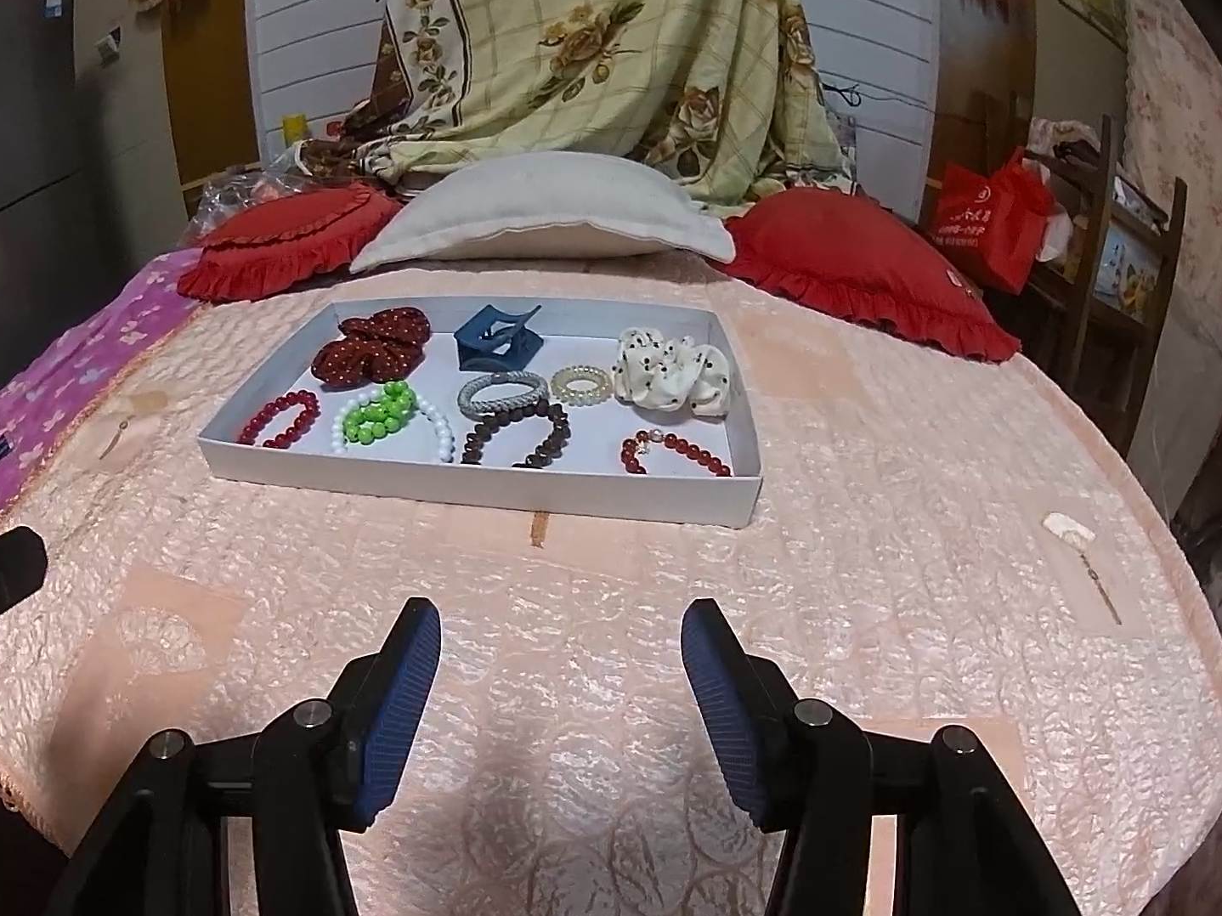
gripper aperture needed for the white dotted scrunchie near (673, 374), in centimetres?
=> 7.6 centimetres.
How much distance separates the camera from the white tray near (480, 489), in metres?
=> 0.272 metres.
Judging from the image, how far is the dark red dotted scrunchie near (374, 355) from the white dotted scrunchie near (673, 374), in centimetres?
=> 21.0 centimetres.
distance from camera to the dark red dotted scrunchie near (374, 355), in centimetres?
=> 35.9 centimetres.
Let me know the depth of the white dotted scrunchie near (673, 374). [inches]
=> 12.4 inches.
